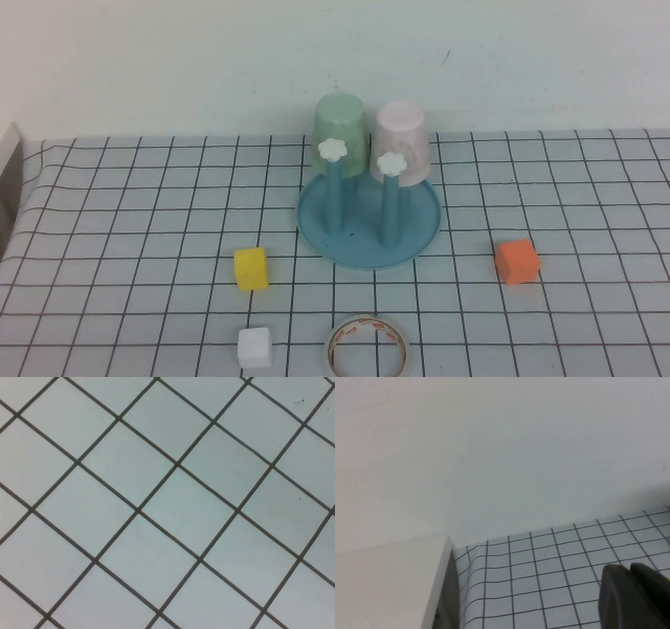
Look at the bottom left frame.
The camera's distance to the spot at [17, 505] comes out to 308 mm.
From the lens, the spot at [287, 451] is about 341 mm away.
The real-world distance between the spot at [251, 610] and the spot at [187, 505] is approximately 74 mm.
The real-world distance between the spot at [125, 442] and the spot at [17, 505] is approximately 76 mm.
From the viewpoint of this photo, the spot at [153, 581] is 306 mm away.
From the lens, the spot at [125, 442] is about 327 mm away.
